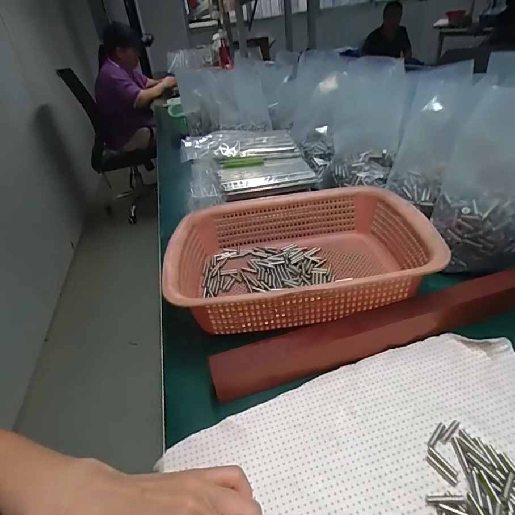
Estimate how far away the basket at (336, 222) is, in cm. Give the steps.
Opposite edges: (161, 281), (446, 242)
Real span ≈ 36.7 cm
Span in the image = √((446 − 161)² + (281 − 242)²) = 288 px
Focal length ≈ 340 px
Depth = focal length × real span / span in the image = 340 × 36.7 / 288 = 43.3 cm
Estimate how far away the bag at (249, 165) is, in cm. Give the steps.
Opposite edges: (187, 199), (317, 177)
Real span ≈ 22.0 cm
Span in the image = √((317 − 187)² + (199 − 177)²) = 132 px
Depth = focal length × real span / span in the image = 340 × 22.0 / 132 = 56.7 cm
